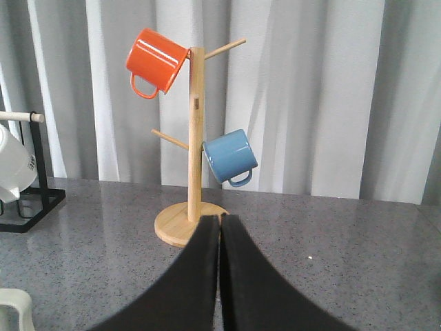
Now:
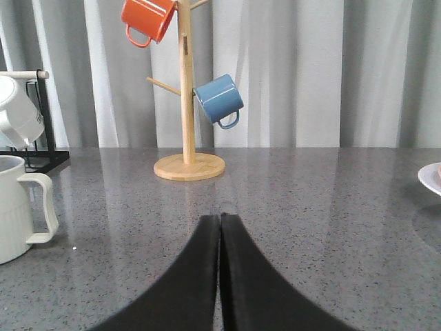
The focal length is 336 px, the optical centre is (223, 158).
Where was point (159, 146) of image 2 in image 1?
[163, 183]
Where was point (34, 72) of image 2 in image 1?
[28, 115]
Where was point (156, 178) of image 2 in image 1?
[156, 241]
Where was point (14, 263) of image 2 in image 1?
out of view
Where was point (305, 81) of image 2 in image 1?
[327, 127]
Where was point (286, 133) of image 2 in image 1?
[302, 178]
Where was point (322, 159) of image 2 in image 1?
[340, 220]
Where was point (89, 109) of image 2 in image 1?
[90, 138]
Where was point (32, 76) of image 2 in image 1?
[25, 119]
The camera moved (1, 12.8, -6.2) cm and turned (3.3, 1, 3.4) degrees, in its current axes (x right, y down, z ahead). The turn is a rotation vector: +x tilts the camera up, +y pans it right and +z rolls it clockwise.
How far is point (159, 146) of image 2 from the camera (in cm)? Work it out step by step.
In image 1: (163, 183)
Lens distortion: small
With the camera's turn undone = (163, 183) rotated by (-3.3, -1, -3.4) degrees = (159, 206)
Shift in y = 206 - 146 = 60 px
Pixels from centre = 206 - 158 = 48 px
Depth = (focal length * move down - pixels from centre * move ahead) / shift = (336 * 12.8 - 48 * (-6.2)) / 60 = (4300.8 - (-297.6)) / 60 = 4598.4 / 60 = 76.6 cm
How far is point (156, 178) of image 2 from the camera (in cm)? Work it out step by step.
In image 1: (156, 241)
Lens distortion: small
With the camera's turn undone = (156, 241) rotated by (-3.3, -1, -3.4) degrees = (154, 266)
Shift in y = 266 - 178 = 88 px
Pixels from centre = 266 - 158 = 108 px
Depth = (focal length * move down - pixels from centre * move ahead) / shift = (336 * 12.8 - 108 * (-6.2)) / 88 = (4300.8 - (-669.6)) / 88 = 4970.4 / 88 = 56.5 cm
